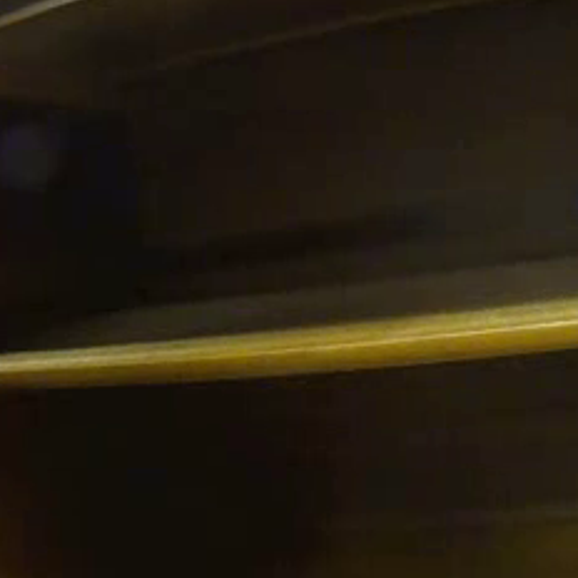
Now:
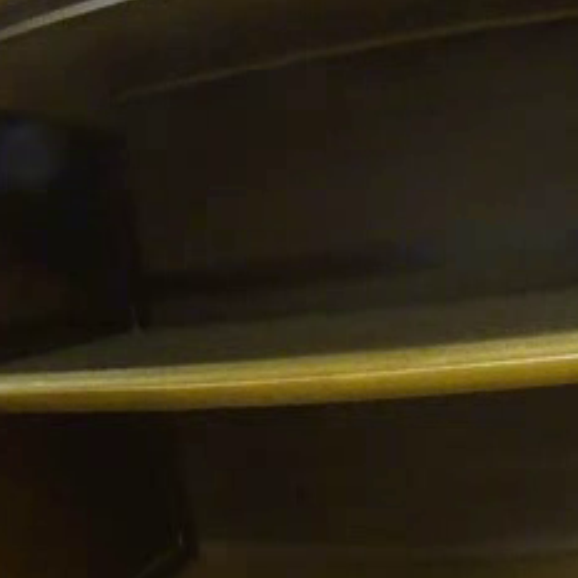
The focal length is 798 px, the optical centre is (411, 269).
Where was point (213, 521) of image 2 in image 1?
[213, 493]
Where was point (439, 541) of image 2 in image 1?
[436, 511]
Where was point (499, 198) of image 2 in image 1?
[486, 171]
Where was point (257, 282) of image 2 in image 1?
[252, 259]
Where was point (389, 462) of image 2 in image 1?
[385, 433]
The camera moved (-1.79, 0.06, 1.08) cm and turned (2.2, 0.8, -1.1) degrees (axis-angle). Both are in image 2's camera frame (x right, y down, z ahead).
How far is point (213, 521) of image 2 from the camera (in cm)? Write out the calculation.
In image 1: (213, 493)
Lens distortion: too large to triangulate
Estimated depth ≈ 75.3 cm
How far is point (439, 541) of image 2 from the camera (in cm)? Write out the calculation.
In image 1: (436, 511)
Lens distortion: too large to triangulate
Estimated depth ≈ 69.8 cm
